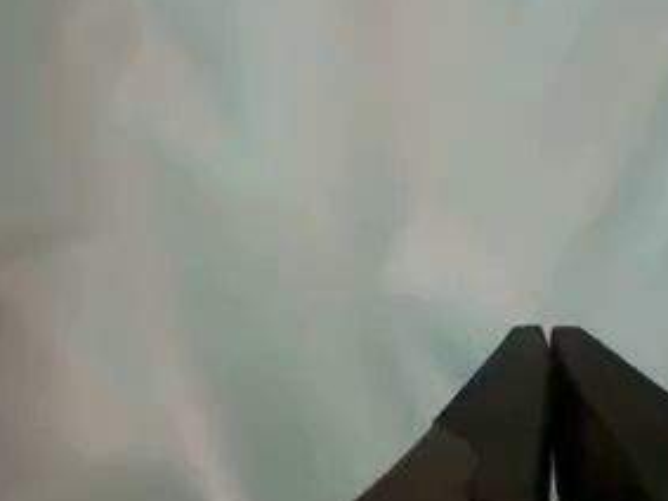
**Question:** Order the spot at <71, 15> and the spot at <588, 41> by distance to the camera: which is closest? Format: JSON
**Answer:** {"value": "spot at <588, 41>"}

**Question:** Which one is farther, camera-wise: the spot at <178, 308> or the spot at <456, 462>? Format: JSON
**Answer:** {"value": "spot at <178, 308>"}

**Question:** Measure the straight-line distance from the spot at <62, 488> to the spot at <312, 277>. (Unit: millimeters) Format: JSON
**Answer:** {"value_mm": 131}

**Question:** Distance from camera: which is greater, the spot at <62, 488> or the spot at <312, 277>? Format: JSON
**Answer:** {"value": "spot at <62, 488>"}

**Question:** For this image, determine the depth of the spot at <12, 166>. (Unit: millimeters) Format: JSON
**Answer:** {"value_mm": 326}

